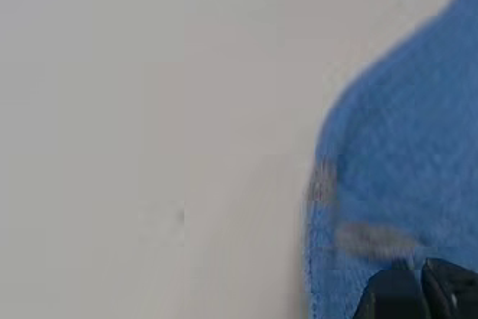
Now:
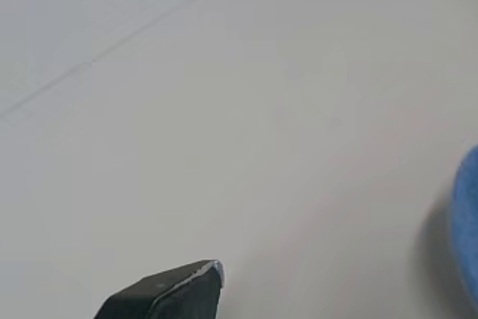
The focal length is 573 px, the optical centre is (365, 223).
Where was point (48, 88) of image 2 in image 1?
out of view
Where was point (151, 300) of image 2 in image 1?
on the gripper
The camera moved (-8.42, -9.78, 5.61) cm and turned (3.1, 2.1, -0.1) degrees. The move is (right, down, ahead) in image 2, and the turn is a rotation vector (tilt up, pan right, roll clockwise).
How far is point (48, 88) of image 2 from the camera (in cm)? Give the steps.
Match in image 1: out of view, so can't triangulate
Depth by eye ≈ 19.1 cm
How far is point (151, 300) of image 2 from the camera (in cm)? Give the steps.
Match in image 1: it moves with the camera, so can't triangulate
Depth by eye ≈ 7.5 cm
